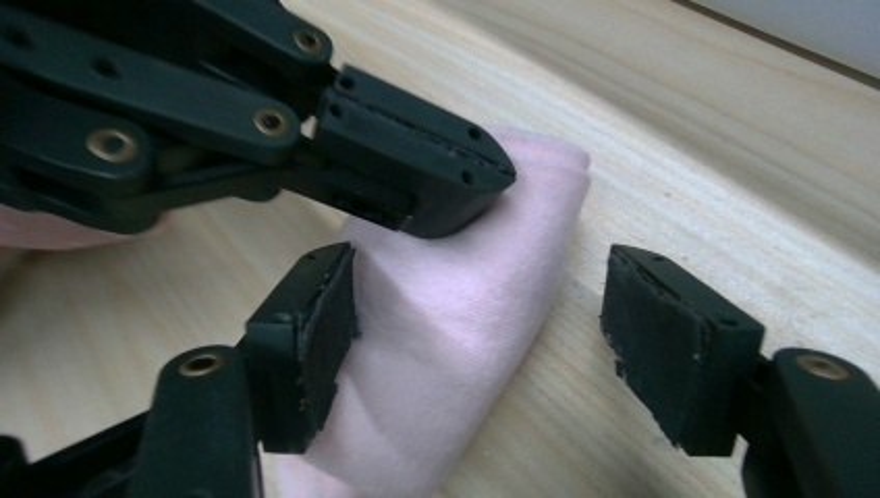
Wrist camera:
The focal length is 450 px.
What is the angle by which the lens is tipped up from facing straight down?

25°

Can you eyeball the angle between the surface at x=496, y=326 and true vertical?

55°

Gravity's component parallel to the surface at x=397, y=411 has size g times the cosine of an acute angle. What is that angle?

71°

